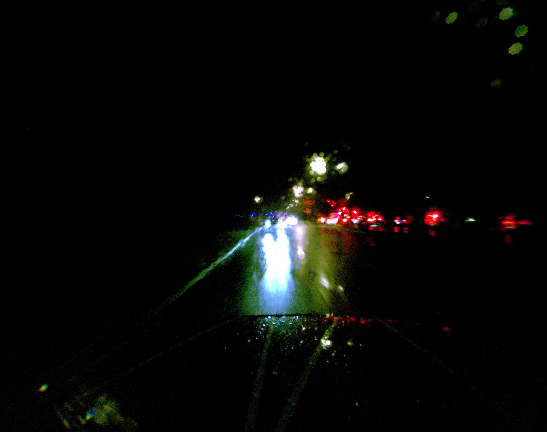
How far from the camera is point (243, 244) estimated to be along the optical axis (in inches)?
499

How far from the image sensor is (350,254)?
330 inches

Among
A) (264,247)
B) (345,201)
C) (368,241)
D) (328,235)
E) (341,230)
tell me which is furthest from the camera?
(345,201)

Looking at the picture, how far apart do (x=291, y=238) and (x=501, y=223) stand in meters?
16.5

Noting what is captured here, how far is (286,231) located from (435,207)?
151ft

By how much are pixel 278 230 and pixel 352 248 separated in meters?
12.8

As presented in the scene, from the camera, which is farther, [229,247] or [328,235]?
[328,235]

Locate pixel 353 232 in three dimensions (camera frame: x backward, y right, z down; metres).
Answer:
(-19.29, 7.91, 1.45)

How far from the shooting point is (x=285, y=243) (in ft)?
41.8

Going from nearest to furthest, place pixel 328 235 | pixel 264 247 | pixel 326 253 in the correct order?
1. pixel 326 253
2. pixel 264 247
3. pixel 328 235

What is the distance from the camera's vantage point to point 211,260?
273 inches

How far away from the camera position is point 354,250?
9.37 metres

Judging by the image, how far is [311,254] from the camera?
8721mm

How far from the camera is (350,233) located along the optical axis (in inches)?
744

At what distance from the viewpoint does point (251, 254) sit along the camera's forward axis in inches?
358

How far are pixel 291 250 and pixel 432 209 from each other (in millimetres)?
61343

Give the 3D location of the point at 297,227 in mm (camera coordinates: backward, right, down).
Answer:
(-33984, 4119, 1629)

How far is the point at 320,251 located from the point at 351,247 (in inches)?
81.7

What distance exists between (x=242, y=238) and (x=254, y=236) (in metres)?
4.36

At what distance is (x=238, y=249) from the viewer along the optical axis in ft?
34.9

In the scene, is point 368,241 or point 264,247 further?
point 368,241

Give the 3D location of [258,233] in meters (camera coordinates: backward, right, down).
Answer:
(-21.58, -1.79, 1.68)

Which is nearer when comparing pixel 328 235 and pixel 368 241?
pixel 368 241
